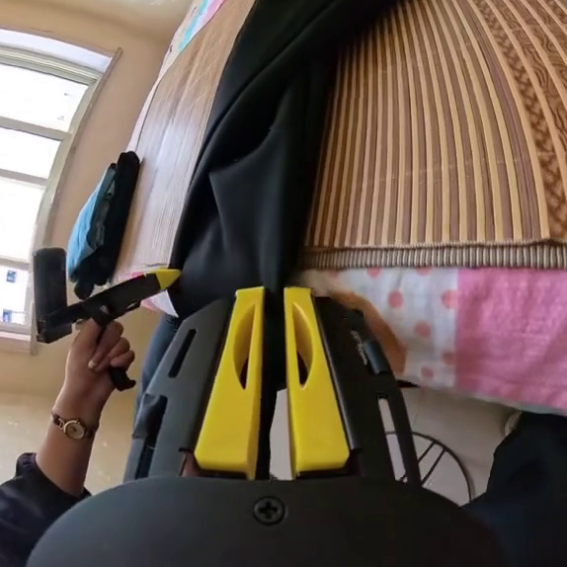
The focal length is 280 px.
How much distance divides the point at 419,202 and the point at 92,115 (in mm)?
1778

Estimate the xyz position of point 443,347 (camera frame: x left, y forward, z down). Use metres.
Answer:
(-0.076, 0.117, 0.029)

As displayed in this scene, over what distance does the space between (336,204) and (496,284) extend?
10.0cm

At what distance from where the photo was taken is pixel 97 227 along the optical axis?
0.617 m

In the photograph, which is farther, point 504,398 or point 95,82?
point 95,82

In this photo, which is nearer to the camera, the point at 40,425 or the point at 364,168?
the point at 364,168

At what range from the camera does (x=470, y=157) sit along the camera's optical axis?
4.26 inches

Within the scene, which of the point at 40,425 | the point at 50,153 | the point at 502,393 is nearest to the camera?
the point at 502,393

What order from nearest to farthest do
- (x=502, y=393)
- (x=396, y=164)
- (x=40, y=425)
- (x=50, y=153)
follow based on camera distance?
(x=502, y=393) → (x=396, y=164) → (x=40, y=425) → (x=50, y=153)

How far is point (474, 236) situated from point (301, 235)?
0.340 feet

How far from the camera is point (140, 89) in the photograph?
1.296 m

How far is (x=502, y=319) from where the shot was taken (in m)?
0.095

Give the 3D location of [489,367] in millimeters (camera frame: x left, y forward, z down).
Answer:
(-95, 103, 37)

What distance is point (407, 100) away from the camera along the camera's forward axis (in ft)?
0.454

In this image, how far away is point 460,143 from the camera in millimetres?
112

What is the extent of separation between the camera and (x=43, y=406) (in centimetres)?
100.8

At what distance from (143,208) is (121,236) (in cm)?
19.1

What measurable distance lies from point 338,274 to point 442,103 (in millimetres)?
116

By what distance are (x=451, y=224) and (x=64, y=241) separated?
1623mm

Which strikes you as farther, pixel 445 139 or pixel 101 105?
pixel 101 105

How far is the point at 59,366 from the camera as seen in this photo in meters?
1.150

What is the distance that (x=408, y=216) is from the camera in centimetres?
12.8

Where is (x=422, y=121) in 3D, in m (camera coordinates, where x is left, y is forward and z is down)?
(-0.078, 0.130, -0.091)
